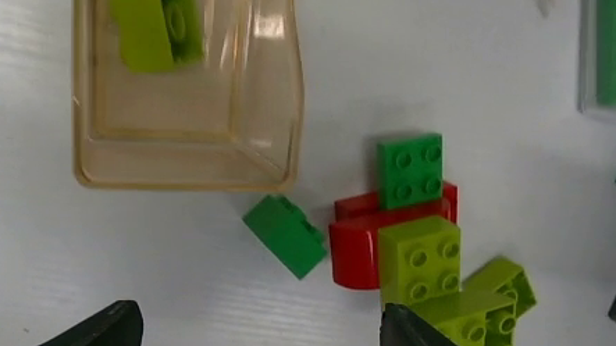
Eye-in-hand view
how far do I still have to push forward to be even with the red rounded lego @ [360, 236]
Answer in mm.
86 mm.
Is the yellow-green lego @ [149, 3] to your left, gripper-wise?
Yes.
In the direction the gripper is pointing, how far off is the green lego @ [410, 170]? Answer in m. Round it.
0.12 m.
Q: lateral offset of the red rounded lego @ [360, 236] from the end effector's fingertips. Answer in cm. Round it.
5 cm to the right.
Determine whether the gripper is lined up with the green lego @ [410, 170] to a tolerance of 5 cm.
No.
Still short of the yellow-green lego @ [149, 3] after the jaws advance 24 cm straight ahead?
No.
